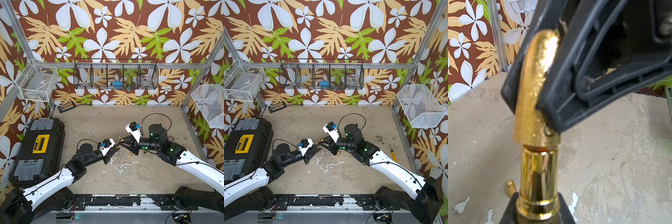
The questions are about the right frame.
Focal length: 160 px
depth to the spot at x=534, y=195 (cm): 7
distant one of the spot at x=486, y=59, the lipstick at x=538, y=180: spot at x=486, y=59
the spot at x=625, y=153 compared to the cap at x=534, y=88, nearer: cap at x=534, y=88
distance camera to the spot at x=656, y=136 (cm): 46
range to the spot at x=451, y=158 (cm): 37
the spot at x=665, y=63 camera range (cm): 8
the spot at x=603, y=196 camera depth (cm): 33
